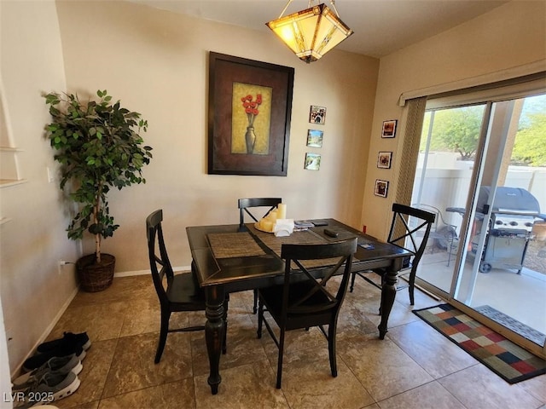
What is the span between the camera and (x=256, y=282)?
1433 mm

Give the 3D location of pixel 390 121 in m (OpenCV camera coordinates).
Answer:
(1.44, -1.02, 3.14)

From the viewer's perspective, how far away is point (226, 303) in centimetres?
177

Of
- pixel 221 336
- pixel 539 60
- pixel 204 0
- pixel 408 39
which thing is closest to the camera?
pixel 221 336

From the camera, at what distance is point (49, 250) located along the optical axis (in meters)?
1.98

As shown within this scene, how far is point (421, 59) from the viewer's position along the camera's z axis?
2736 millimetres

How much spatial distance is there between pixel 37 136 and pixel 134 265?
152cm

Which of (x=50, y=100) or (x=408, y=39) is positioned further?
(x=408, y=39)

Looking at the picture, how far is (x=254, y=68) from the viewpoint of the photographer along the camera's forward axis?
9.09 feet

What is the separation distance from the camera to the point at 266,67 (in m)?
2.81

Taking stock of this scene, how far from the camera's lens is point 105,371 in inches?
62.9

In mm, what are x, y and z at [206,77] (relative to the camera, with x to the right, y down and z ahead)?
(-690, -1322, 2664)

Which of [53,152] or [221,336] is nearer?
[221,336]

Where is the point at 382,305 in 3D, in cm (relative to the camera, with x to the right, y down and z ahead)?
(84, 78, 197)

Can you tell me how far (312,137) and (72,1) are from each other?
260cm

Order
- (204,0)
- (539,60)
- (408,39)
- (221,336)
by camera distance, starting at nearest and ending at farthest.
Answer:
1. (221,336)
2. (539,60)
3. (204,0)
4. (408,39)

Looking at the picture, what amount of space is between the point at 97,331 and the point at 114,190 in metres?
1.31

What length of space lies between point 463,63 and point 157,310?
3.54 metres

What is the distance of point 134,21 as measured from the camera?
2.39 m

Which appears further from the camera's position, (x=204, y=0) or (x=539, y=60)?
(x=204, y=0)

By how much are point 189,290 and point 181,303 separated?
15 cm

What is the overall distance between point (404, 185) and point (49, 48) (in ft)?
11.7

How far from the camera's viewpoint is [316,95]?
3.10 metres
